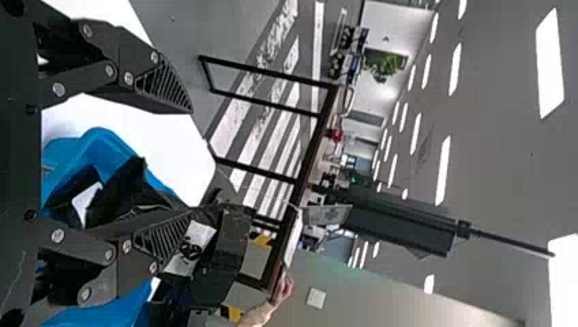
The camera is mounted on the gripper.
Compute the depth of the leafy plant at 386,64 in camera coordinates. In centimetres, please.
856.8
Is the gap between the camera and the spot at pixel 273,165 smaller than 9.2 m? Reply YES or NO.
YES.
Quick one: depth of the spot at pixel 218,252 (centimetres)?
23.7
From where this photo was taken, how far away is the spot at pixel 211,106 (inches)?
90.4
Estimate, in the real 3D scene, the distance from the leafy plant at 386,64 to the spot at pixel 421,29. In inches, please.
64.1
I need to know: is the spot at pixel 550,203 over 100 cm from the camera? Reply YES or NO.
YES.
